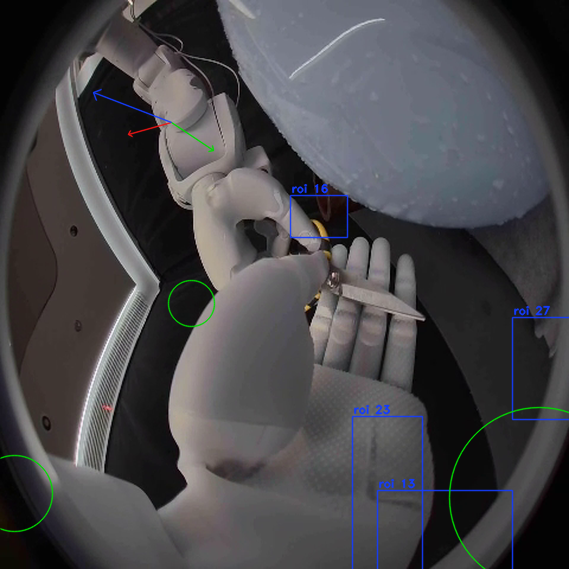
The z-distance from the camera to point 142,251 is 101.8 cm.
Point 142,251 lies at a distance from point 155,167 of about 59.9 cm.
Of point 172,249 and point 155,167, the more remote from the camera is point 172,249.
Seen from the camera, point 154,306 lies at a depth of 114.3 cm.
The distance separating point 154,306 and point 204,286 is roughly 62.0 cm.
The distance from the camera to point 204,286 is 104.2 cm.
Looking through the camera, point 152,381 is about 68.9 cm away.
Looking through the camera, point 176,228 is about 101.1 cm away.
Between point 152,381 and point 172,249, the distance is 81.0 cm.
